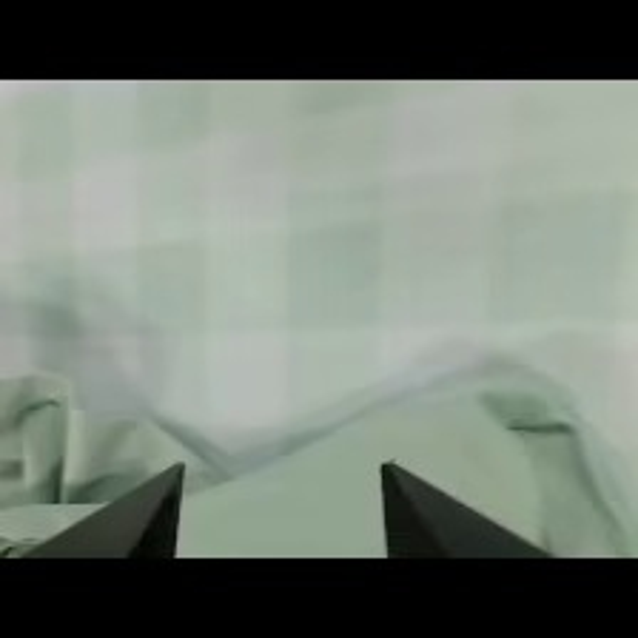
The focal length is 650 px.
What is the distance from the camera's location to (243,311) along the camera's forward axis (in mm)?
277

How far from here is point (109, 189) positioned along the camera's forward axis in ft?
1.01

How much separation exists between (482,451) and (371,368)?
50mm

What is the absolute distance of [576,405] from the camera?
0.690ft

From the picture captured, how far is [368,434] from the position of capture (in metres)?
0.25

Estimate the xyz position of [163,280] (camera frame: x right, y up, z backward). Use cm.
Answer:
(-5.2, 3.4, -29.9)

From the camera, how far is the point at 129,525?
5.77 inches

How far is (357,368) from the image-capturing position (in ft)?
0.82

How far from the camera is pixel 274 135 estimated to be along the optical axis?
0.26 metres

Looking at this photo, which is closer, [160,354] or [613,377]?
[613,377]

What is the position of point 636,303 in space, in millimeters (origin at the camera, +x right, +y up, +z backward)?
(109, 15, -198)

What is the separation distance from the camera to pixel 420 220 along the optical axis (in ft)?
0.76

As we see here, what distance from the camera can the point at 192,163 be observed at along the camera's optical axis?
0.922ft

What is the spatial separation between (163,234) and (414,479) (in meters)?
0.17

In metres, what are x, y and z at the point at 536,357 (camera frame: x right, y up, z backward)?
(0.086, -0.001, -0.215)

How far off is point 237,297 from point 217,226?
3.2 cm

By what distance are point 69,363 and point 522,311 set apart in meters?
0.23

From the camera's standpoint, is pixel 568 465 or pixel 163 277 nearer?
pixel 568 465

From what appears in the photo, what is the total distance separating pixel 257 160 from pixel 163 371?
0.11m

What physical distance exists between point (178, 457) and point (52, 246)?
0.420 ft
